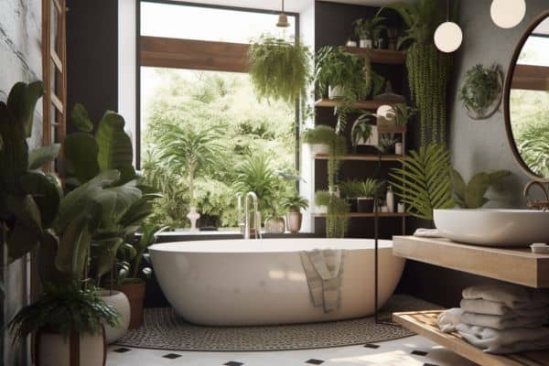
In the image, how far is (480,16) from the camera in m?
4.37

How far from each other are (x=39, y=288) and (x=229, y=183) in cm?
425

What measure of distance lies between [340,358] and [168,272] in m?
1.36

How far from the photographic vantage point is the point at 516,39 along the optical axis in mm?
3947

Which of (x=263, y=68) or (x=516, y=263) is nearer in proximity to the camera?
(x=516, y=263)

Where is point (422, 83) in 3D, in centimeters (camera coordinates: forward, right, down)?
(476, 121, -81)

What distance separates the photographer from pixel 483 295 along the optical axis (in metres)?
2.98

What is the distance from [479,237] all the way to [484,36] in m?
2.08

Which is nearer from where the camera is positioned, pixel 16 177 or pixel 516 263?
pixel 16 177

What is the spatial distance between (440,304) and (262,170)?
6.37ft

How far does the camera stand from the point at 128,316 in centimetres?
369

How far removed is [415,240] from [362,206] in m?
1.72

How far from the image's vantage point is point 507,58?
4039 mm

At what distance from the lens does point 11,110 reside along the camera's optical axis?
1925 millimetres

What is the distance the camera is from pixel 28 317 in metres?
2.21

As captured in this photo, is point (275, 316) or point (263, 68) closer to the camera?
point (275, 316)

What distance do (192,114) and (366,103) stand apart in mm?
3433

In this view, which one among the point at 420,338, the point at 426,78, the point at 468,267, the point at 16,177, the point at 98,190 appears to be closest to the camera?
the point at 16,177

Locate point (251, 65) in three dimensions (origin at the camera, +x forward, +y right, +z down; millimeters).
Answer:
(4988, -200, -1010)

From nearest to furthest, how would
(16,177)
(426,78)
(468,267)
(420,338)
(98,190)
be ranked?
(16,177) → (98,190) → (468,267) → (420,338) → (426,78)

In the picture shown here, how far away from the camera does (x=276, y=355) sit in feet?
11.1

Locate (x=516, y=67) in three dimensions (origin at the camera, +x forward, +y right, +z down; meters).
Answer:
(3.92, 1.63, -0.78)

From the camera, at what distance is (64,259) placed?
2.40 meters
